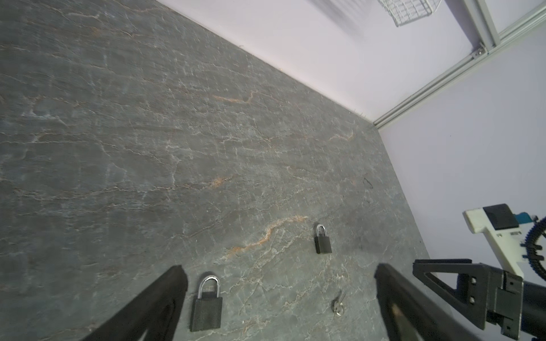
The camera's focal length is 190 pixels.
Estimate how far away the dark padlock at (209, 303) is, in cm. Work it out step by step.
Actual span ≈ 3.0 cm
Edge pixels: (195, 302), (221, 305)
Span in the image = √((221 - 195)² + (305 - 302)²) = 26 px
Distance = focal length · actual span / span in the image = 190 · 3.0 / 26 = 21.9 cm
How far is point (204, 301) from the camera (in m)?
0.221
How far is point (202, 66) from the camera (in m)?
0.392
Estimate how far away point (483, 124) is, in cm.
60.4
